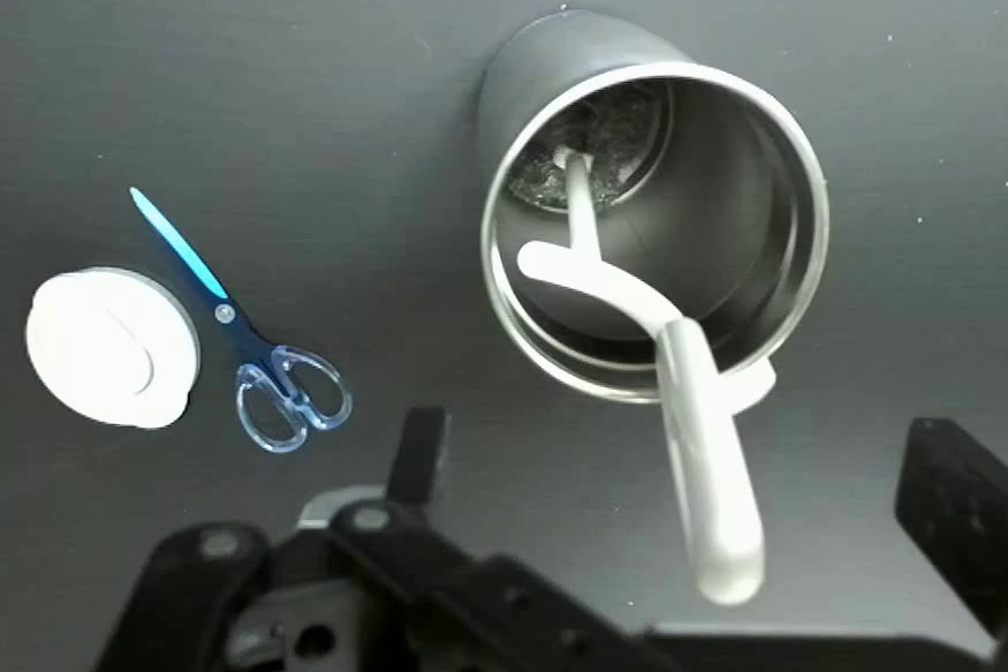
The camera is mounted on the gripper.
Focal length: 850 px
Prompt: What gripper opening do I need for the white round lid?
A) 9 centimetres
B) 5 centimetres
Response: A

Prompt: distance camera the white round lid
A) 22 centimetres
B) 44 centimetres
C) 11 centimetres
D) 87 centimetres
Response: B

